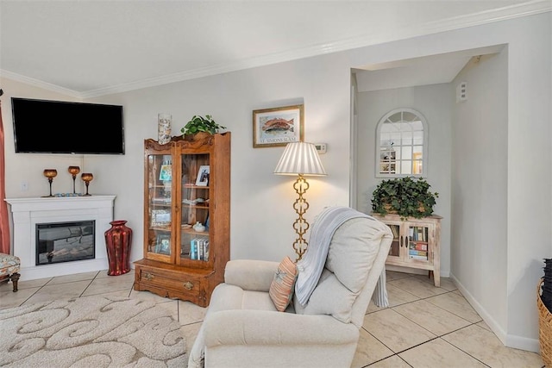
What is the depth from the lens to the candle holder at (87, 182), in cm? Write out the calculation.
Opposite edges: (87, 172), (87, 195)
Actual span across the view ≈ 31.4 cm
Span in the image = 195 − 172 = 23 px
Focal length ≈ 250 px
Distance = focal length × actual span / span in the image = 250 × 31.4 / 23 = 341.3 cm
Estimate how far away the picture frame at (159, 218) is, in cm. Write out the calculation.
Opposite edges: (151, 218), (170, 218)
Actual span across the view ≈ 22.2 cm
Span in the image = 170 − 151 = 19 px
Distance = focal length × actual span / span in the image = 250 × 22.2 / 19 = 292.1 cm
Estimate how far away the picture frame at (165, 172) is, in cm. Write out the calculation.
Opposite edges: (165, 164), (165, 181)
Actual span across the view ≈ 19.7 cm
Span in the image = 181 − 164 = 17 px
Distance = focal length × actual span / span in the image = 250 × 19.7 / 17 = 289.7 cm
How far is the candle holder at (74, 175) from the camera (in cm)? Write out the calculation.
Opposite edges: (74, 165), (74, 194)
Actual span across the view ≈ 38.3 cm
Span in the image = 194 − 165 = 29 px
Distance = focal length × actual span / span in the image = 250 × 38.3 / 29 = 330.2 cm
